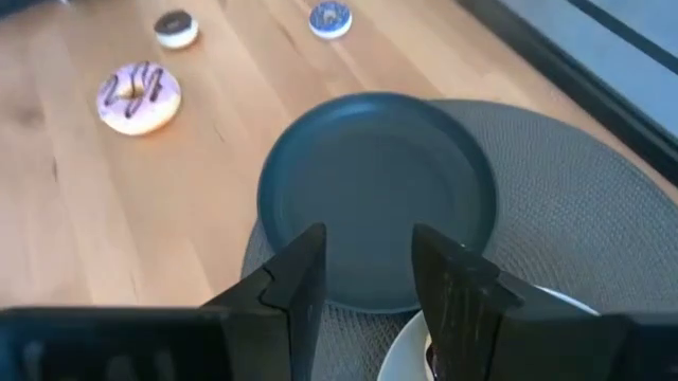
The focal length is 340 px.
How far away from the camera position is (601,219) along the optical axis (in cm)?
28.5

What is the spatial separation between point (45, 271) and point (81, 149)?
12.9cm

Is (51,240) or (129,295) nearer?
(129,295)

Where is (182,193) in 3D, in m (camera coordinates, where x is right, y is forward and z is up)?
(-0.149, 0.329, -0.002)

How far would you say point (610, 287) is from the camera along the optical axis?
10.34 inches

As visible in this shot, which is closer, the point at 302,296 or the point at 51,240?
the point at 302,296

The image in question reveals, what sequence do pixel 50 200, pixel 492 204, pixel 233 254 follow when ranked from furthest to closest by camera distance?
pixel 50 200 > pixel 233 254 > pixel 492 204

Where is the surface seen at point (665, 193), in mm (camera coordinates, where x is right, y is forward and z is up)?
(282, 291, -1)

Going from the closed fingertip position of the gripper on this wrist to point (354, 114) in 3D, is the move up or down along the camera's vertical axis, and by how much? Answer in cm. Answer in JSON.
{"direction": "up", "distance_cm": 9.2}

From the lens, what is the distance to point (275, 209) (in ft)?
0.97

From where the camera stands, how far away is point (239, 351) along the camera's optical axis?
3.7cm

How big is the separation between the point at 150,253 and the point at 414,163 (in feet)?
0.83

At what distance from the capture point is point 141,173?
1.124ft

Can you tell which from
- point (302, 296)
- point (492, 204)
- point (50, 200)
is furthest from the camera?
point (50, 200)

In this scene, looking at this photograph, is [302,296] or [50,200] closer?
[302,296]

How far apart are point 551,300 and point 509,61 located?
371 millimetres

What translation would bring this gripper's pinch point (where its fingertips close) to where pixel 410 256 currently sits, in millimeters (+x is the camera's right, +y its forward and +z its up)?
(49, 168, -34)

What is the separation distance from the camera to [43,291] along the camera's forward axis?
0.30 m

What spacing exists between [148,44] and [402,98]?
323mm

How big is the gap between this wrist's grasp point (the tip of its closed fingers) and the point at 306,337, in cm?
4.0

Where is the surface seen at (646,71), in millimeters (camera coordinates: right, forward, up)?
(302, 330, 117)

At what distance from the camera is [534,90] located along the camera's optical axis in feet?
1.14

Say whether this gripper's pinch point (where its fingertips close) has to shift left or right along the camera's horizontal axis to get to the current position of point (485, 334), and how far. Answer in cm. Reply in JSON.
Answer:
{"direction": "right", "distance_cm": 1.7}

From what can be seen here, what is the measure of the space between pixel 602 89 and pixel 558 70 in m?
0.04

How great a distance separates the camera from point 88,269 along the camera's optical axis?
0.999 feet

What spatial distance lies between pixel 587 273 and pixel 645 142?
138mm

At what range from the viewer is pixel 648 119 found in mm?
305
